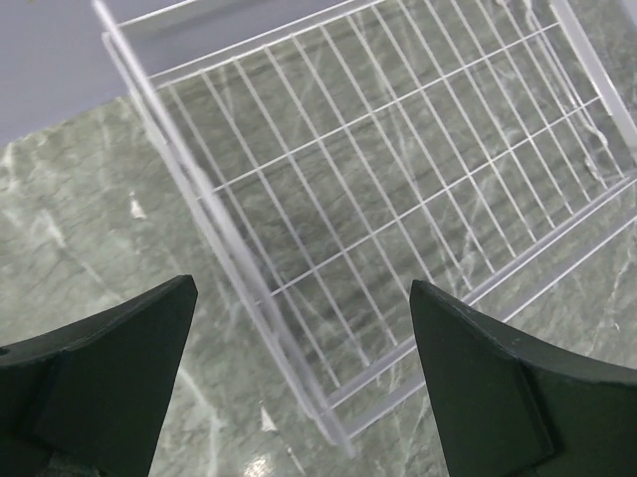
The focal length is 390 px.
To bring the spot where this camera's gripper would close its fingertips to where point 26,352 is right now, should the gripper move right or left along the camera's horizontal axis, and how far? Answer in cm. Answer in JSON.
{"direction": "left", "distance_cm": 5.2}

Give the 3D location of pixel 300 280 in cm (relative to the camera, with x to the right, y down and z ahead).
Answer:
(-1.4, 3.3, 32.7)

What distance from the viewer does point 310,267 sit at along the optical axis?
331mm

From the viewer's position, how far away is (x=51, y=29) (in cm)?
29.8

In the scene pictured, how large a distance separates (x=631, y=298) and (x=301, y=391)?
36.5 centimetres

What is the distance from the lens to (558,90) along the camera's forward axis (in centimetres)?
42.9

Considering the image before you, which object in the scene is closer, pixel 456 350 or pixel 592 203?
pixel 456 350

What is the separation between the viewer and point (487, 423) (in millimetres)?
83

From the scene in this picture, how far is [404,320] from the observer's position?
1.129 feet

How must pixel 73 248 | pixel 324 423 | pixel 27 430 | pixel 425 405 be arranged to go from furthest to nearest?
pixel 425 405 → pixel 324 423 → pixel 73 248 → pixel 27 430

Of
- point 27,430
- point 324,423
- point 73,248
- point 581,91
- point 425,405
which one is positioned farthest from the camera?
point 581,91

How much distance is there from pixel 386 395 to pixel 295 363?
84mm

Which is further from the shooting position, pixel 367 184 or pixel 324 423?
pixel 367 184

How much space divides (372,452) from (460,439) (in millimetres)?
255

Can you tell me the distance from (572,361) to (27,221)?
339 mm

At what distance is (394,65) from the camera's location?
0.38m

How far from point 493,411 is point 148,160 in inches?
12.02

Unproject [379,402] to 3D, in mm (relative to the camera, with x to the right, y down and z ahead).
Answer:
(53, 137, 328)

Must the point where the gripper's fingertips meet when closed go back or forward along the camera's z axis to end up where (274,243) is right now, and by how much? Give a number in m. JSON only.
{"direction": "forward", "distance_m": 0.177}

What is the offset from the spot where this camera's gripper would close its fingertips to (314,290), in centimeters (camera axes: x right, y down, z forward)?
(0.3, 2.4, 18.0)

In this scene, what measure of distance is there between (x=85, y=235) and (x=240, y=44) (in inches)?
8.23

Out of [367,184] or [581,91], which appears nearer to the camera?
[367,184]

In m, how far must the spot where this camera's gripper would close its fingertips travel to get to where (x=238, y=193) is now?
0.20

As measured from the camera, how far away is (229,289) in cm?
31.2

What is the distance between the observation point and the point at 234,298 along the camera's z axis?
312 millimetres

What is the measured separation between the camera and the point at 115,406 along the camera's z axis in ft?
0.30

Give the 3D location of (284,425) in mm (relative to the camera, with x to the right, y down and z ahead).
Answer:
(-26, 146, 307)
